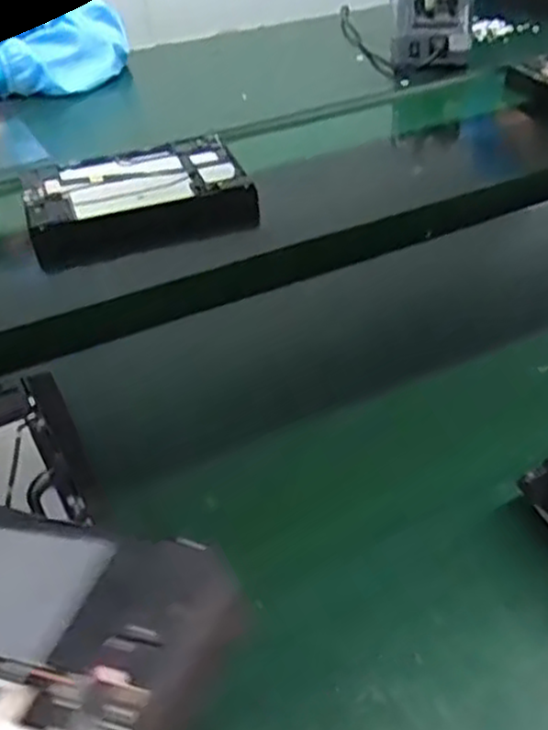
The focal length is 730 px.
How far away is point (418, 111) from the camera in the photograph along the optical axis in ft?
3.91

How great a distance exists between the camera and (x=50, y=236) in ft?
2.56

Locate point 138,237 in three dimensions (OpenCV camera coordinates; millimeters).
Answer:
(-149, -140, 821)

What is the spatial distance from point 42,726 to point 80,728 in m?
0.01

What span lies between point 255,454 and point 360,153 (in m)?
0.78

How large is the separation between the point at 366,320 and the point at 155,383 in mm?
190

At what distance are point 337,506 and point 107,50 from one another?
2.750ft

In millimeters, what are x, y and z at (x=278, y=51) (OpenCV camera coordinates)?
(9, -514, 1222)

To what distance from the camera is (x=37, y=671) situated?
237 mm

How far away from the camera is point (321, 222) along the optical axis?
132.7cm

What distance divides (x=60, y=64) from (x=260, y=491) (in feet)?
2.49

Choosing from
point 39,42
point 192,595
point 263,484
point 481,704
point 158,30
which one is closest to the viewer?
point 192,595

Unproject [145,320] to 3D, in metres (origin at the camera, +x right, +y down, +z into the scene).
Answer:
(-0.160, -0.056, 0.929)

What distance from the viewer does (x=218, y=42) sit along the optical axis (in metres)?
1.23

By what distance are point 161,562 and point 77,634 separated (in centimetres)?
3.5

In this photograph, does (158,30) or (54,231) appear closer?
(54,231)

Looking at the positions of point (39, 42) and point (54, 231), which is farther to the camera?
point (39, 42)

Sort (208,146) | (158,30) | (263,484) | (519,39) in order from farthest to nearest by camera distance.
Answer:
1. (158,30)
2. (519,39)
3. (208,146)
4. (263,484)

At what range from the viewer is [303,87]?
1177 mm

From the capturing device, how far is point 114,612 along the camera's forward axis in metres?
0.25

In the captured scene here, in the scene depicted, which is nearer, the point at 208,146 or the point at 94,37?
the point at 208,146

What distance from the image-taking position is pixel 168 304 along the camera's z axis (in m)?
0.93

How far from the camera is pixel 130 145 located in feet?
3.79
